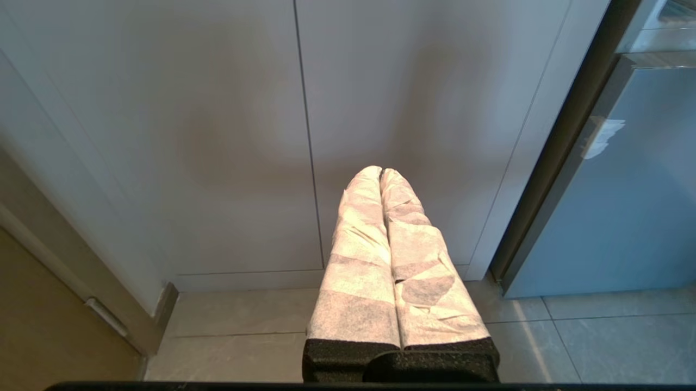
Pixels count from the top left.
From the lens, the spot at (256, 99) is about 27 inches away.
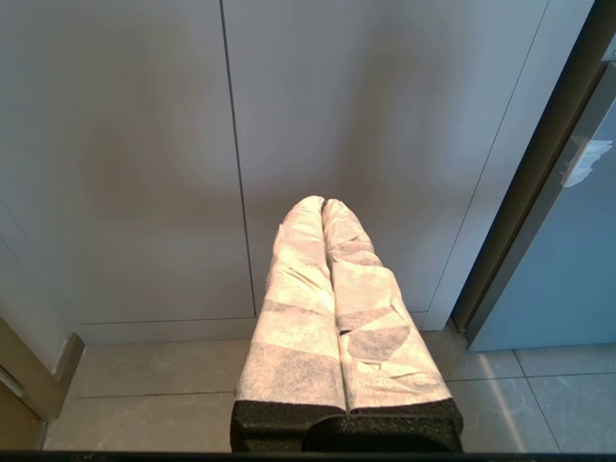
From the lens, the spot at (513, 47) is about 26 inches away.
